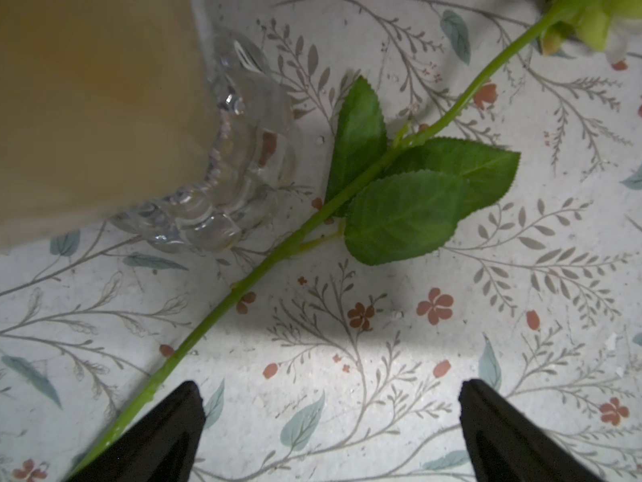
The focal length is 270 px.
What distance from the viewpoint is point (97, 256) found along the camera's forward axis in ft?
0.414

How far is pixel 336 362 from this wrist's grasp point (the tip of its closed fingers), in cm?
3.5

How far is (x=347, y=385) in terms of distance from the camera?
13.0 cm

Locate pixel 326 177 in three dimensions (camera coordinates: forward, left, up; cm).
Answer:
(12.2, -0.2, 2.7)

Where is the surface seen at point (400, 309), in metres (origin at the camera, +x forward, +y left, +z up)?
(0.127, -0.038, -0.030)

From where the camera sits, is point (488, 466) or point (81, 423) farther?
point (81, 423)

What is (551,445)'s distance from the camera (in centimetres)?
6.3

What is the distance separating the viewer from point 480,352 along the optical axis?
12.8 centimetres

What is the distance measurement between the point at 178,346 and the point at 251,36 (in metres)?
0.135

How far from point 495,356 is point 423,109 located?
11.4 centimetres

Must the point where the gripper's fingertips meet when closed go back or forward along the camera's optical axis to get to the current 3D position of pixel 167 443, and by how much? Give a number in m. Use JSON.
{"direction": "back", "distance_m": 0.018}

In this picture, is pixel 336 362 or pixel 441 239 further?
pixel 336 362

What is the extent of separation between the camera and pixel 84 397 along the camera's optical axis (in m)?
0.132

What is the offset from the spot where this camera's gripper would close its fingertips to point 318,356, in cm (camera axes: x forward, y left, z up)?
(3.4, 0.4, -0.1)

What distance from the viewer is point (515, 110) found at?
0.390 ft

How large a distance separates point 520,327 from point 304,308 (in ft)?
0.341

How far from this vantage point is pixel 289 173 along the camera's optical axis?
0.398ft

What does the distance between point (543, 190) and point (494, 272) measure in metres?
0.041

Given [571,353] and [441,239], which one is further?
[571,353]

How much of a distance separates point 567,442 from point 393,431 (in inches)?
3.47

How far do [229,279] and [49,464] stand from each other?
0.124 meters

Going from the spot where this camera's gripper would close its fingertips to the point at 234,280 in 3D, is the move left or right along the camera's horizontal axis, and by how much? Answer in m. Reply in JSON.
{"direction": "left", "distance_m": 0.043}

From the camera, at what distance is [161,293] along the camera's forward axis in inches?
5.00

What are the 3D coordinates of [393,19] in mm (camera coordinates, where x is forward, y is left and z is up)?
(116, -31, 90)

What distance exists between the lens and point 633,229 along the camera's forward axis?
123mm
